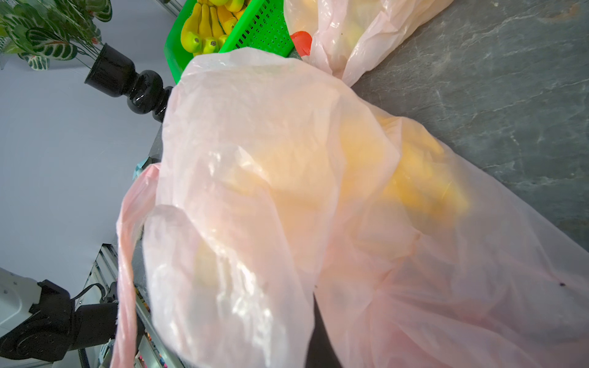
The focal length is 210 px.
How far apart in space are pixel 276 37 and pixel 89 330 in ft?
1.725

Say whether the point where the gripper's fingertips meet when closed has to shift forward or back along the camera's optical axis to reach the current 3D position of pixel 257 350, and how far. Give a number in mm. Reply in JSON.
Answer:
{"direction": "back", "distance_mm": 23}

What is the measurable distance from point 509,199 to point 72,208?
2.693ft

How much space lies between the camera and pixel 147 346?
0.328 meters

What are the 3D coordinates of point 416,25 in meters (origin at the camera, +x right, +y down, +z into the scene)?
(0.112, -0.133, 0.191)

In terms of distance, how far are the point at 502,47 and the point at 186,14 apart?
578 millimetres

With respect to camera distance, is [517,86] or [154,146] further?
[154,146]

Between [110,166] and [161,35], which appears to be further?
[161,35]

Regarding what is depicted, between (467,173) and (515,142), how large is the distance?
3.5 centimetres

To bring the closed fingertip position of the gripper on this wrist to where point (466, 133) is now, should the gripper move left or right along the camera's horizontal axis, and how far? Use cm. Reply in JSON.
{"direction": "right", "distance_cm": 13.7}

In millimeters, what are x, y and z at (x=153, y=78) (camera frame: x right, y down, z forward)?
(-332, -218, 478)

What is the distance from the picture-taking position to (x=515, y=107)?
15.3cm

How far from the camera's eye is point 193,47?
392mm

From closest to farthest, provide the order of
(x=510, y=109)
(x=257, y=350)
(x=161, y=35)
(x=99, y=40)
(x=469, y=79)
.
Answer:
(x=257, y=350), (x=510, y=109), (x=469, y=79), (x=99, y=40), (x=161, y=35)

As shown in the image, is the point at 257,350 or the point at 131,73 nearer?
the point at 257,350

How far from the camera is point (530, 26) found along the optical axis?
16.3cm

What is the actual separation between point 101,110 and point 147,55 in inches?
8.29

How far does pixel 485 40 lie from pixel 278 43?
24.5cm

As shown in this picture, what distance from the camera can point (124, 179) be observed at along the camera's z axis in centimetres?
59.6

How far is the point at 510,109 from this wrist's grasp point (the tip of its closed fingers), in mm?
198

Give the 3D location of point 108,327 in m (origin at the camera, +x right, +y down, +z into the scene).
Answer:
(-0.325, 0.241, 0.358)

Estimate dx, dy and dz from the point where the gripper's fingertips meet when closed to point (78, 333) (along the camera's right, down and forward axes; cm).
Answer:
(-34.4, 17.7, 23.0)

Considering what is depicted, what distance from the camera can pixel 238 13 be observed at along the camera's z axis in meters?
0.405

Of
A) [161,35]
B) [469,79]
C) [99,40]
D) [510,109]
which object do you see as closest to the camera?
[510,109]

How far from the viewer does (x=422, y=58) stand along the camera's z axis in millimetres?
207

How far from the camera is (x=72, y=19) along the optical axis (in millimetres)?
372

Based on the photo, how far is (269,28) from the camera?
0.932 ft
